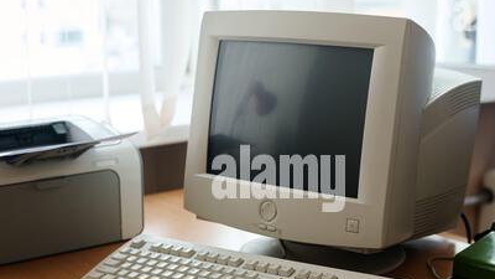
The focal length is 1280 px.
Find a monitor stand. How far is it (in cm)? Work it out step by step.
Pixel: (328, 256)
Edge pixels: (243, 246), (401, 263)
Apparent span = √((401 − 243)² + (263 − 246)²) = 159 px
Real span ≈ 25.3 cm
Distance from the camera = focal length × real span ÷ apparent span = 1280 × 25.3 ÷ 159 = 203.7 cm
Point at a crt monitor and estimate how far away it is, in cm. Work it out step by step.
Pixel: (328, 128)
Edge pixels: (194, 103), (469, 155)
Apparent span = √((469 − 194)² + (155 − 103)²) = 280 px
Real span ≈ 43.3 cm
Distance from the camera = focal length × real span ÷ apparent span = 1280 × 43.3 ÷ 280 = 197.9 cm
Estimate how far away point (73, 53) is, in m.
2.411
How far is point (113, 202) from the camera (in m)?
2.103
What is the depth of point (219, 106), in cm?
208.0
